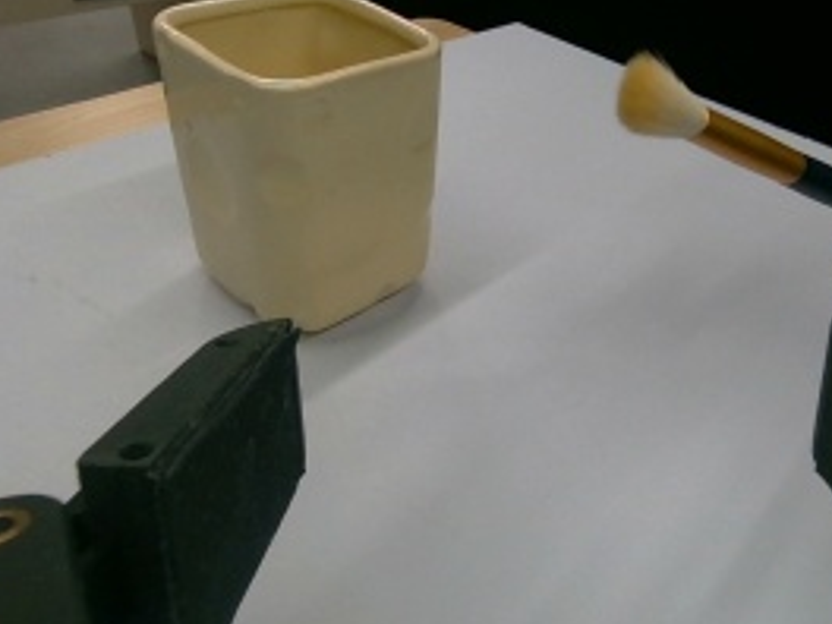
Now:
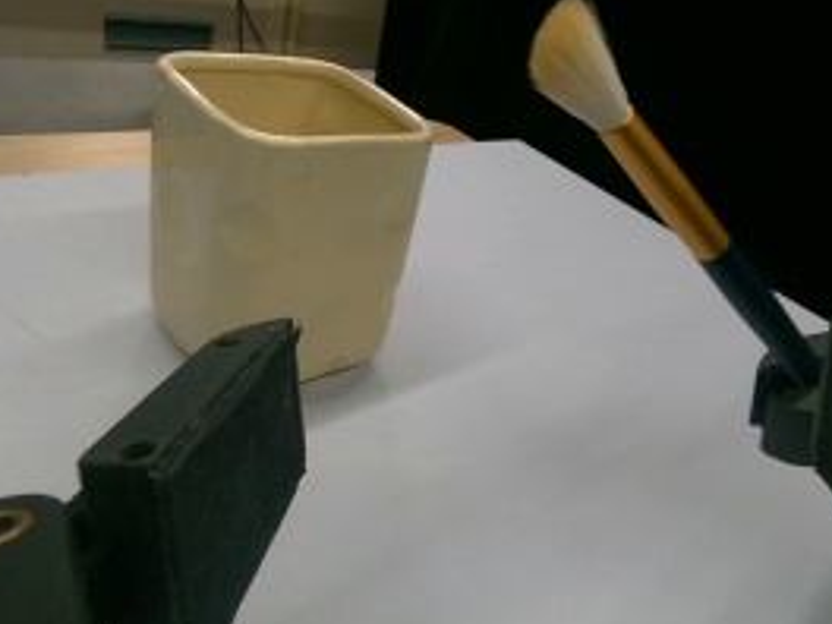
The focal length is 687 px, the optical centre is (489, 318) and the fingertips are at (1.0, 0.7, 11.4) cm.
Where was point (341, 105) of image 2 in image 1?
[341, 28]
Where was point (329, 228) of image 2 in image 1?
[357, 162]
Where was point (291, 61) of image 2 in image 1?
out of view
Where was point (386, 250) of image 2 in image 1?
[414, 171]
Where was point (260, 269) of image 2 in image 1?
[298, 214]
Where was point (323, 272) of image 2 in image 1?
[359, 206]
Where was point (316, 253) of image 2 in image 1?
[349, 189]
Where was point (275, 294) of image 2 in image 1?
[317, 236]
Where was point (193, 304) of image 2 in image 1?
[242, 258]
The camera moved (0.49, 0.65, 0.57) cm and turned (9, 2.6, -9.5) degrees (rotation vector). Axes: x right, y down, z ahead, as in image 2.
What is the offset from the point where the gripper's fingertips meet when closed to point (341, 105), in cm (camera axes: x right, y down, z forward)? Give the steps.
Same point in image 1: (341, 28)
Lens distortion: small
Corrected for the turn = (341, 28) rotated by (-9, -2.6, 9.5) degrees = (356, 124)
Shift in y = 124 − 105 = 19 px
Pixels from centre = 124 − 318 = -194 px
Depth = (focal length × move down − pixels from centre × move ahead) ÷ shift = (687 × 0.65 − (-194) × 0.57) ÷ 19 = (446.55 − (-110.58)) ÷ 19 = 557.13 ÷ 19 = 29.3 cm
Right of the camera = (x − centre x) × depth ÷ focal length = (341 − 489) × 29.3 ÷ 687 = -6.3 cm
Down from the camera = (y − centre y) × depth ÷ focal length = (105 − 318) × 29.3 ÷ 687 = -9.1 cm
Offset = (right, down, depth) − fingertips = (-6.3, -9.1, 29.3) − (1.0, 0.7, 11.4) = (-7.3, -9.8, 17.9) cm
Would the fingertips close on that exact spot? no
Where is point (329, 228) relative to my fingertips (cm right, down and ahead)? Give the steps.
Same point in image 1: (357, 162)
Lens distortion: small
Corrected for the turn = (357, 162) rotated by (-9, -2.6, 9.5) degrees = (347, 249)
Shift in y = 249 − 228 = 21 px
Pixels from centre = 249 − 318 = -69 px
Depth = (focal length × move down − pixels from centre × move ahead) ÷ shift = (687 × 0.65 − (-69) × 0.57) ÷ 21 = (446.55 − (-39.33)) ÷ 21 = 485.88 ÷ 21 = 23.1 cm
Right of the camera = (x − centre x) × depth ÷ focal length = (329 − 489) × 23.1 ÷ 687 = -5.4 cm
Down from the camera = (y − centre y) × depth ÷ focal length = (228 − 318) × 23.1 ÷ 687 = -3.0 cm
Offset = (right, down, depth) − fingertips = (-5.4, -3.0, 23.1) − (1.0, 0.7, 11.4) = (-6.4, -3.7, 11.7) cm
Would the fingertips close on that exact spot? no
